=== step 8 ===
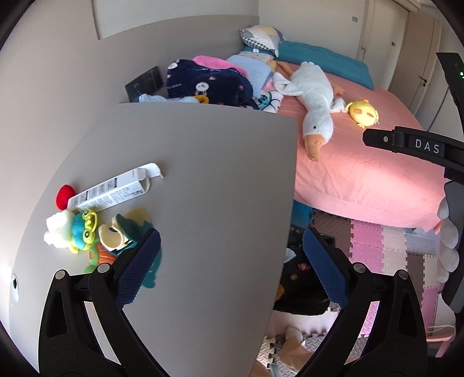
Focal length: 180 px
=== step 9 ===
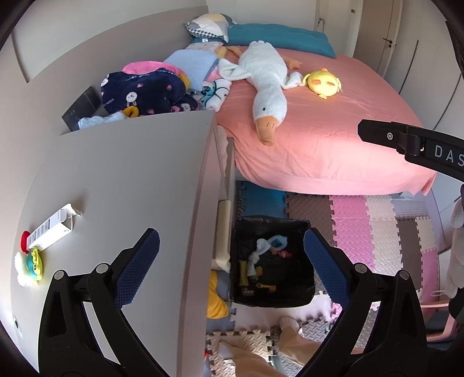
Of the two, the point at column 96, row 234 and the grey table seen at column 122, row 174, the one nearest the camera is the point at column 96, row 234.
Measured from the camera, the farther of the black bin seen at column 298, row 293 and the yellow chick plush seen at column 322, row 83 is the yellow chick plush.
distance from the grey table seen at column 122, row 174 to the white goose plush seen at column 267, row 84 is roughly 28 inches
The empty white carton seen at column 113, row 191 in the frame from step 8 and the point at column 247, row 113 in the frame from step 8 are 11 inches apart.
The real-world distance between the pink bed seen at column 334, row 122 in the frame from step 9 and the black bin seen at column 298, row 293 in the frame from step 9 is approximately 30 inches.
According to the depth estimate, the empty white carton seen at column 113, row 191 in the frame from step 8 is 8 inches from the camera.
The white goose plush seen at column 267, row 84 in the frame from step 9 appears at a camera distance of 27 inches.
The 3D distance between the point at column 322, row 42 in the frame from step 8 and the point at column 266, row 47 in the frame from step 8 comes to 57 inches.
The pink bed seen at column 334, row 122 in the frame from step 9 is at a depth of 27 inches.
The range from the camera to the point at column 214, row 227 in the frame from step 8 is 8 inches.
